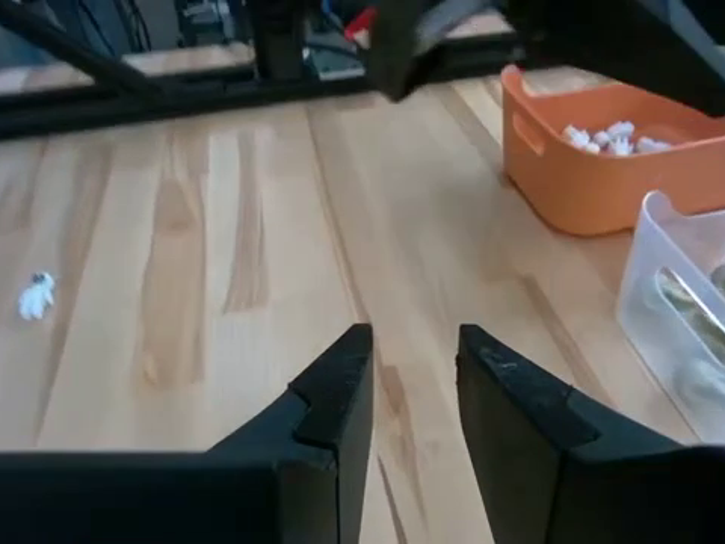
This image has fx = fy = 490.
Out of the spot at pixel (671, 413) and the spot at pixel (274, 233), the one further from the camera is the spot at pixel (274, 233).
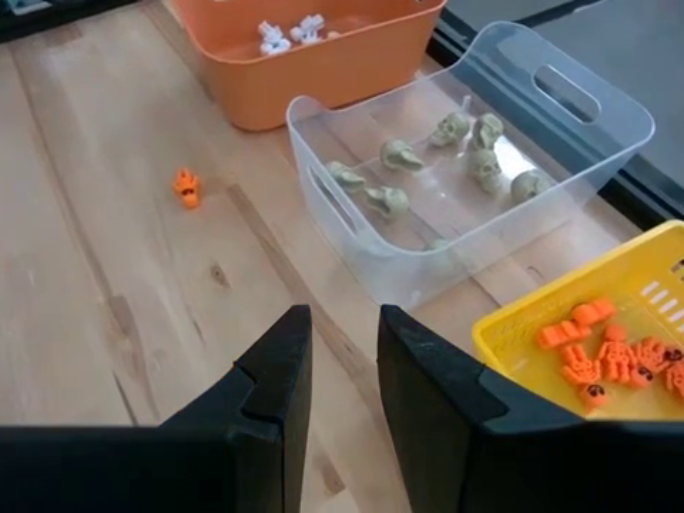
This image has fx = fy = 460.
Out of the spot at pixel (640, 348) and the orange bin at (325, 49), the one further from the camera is the orange bin at (325, 49).
